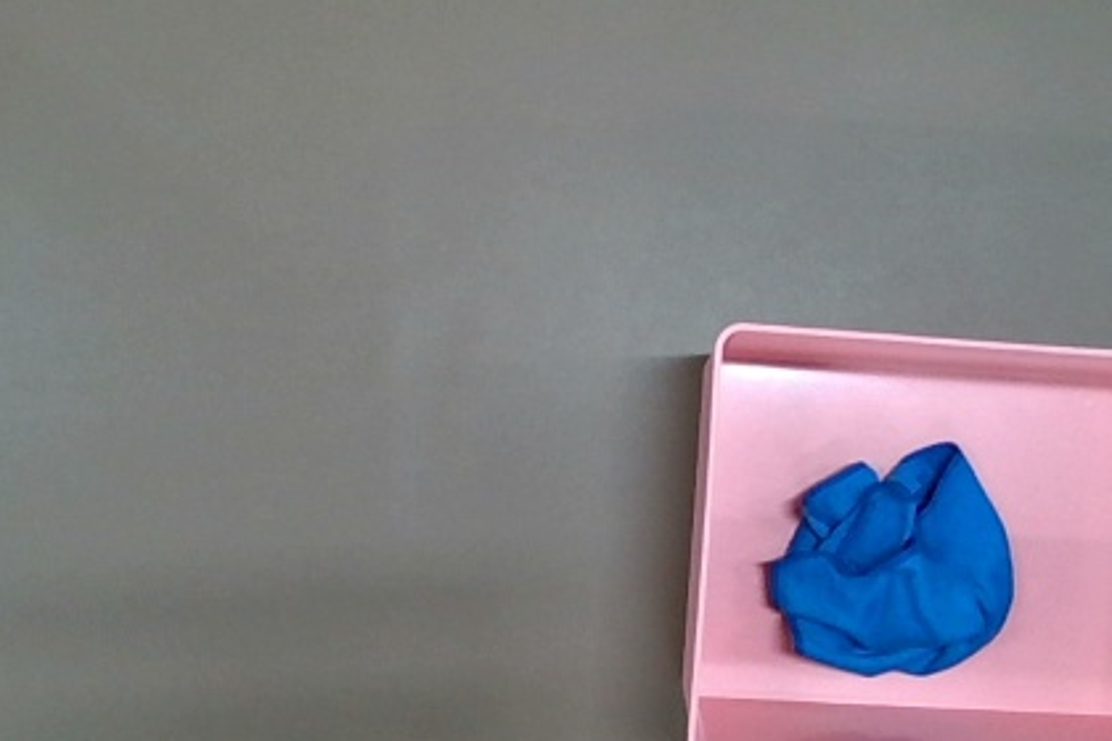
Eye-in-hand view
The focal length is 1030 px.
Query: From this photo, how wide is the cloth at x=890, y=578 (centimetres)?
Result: Best guess: 15.0 cm.
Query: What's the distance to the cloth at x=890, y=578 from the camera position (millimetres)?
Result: 628 mm.
